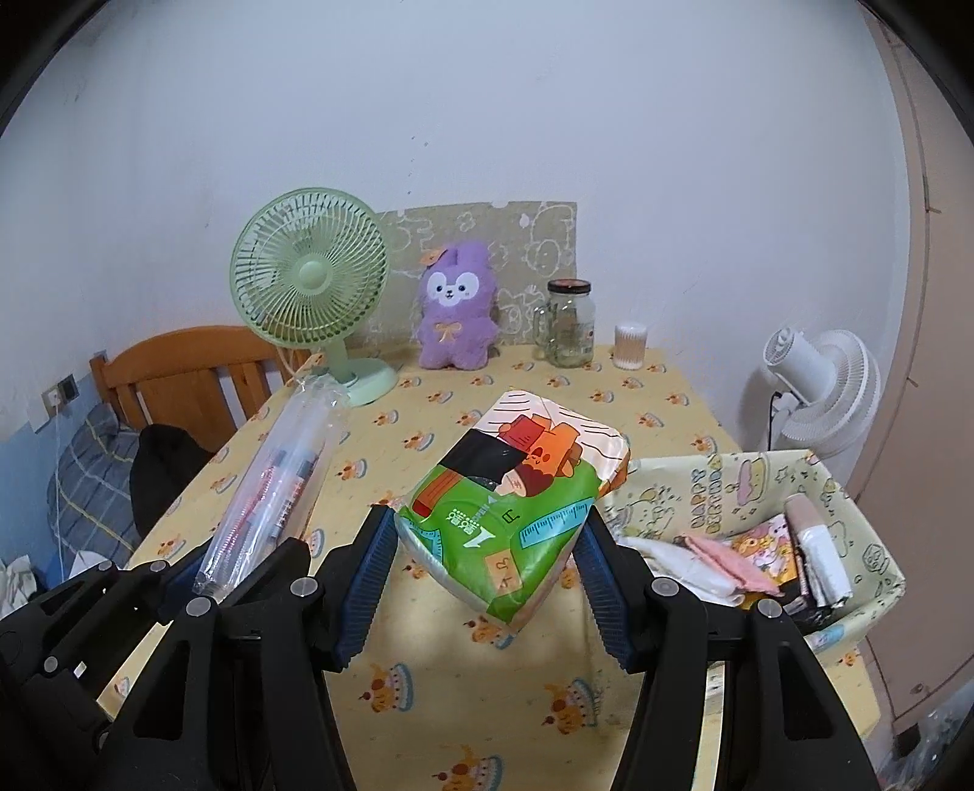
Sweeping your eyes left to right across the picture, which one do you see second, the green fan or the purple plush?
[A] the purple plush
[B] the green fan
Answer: A
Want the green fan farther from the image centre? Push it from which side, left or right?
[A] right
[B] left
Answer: A
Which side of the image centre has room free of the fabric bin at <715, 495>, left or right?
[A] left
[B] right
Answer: A
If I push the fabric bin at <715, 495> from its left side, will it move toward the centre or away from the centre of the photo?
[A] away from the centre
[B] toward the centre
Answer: A
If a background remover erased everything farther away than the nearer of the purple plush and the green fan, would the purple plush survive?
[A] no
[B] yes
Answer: A
